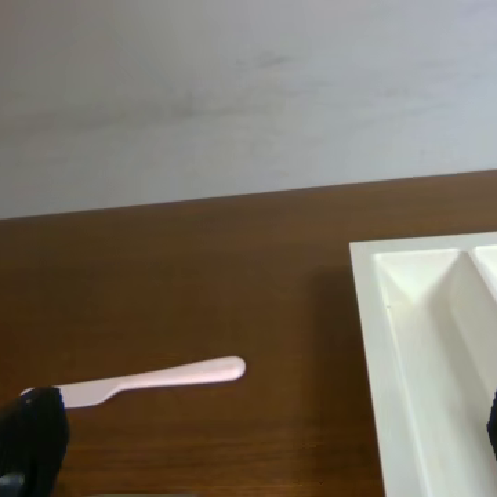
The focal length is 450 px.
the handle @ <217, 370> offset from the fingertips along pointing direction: 0.188 m
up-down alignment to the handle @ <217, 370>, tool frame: down: 0.154 m
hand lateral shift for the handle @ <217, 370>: left: 0.048 m
